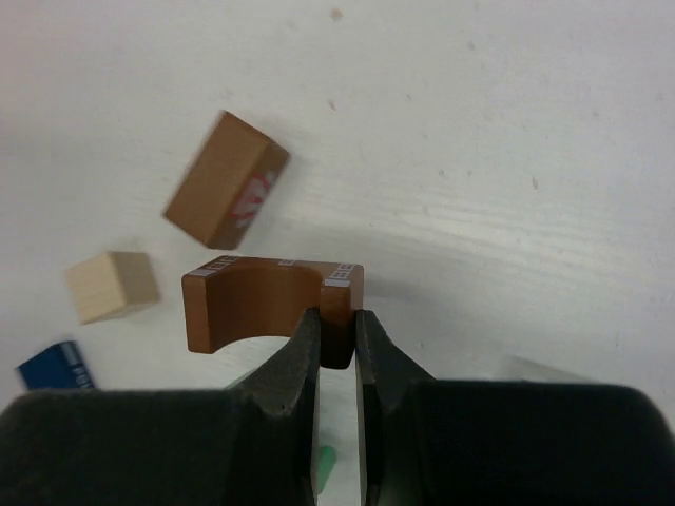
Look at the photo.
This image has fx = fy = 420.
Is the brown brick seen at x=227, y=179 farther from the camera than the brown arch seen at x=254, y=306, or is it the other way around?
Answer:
I'd go with the brown brick.
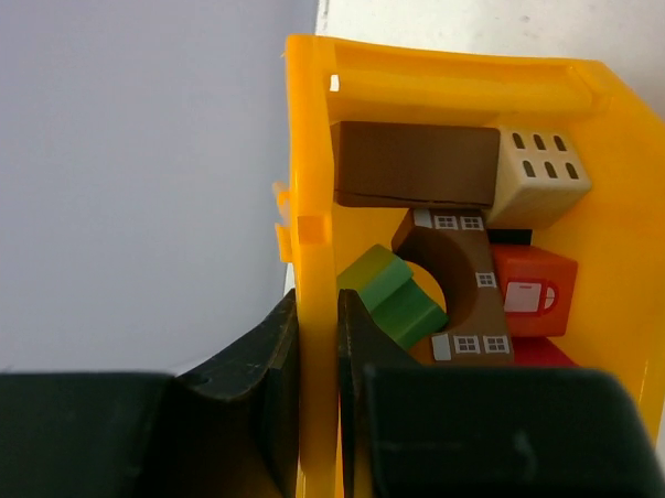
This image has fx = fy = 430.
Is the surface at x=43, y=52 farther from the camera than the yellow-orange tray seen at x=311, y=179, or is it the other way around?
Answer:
I'd go with the surface at x=43, y=52.
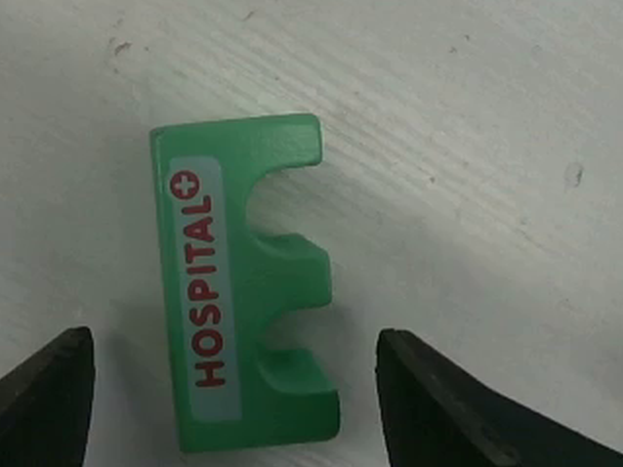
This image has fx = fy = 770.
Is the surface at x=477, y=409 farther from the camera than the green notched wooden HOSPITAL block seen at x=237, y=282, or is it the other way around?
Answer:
I'd go with the green notched wooden HOSPITAL block seen at x=237, y=282.
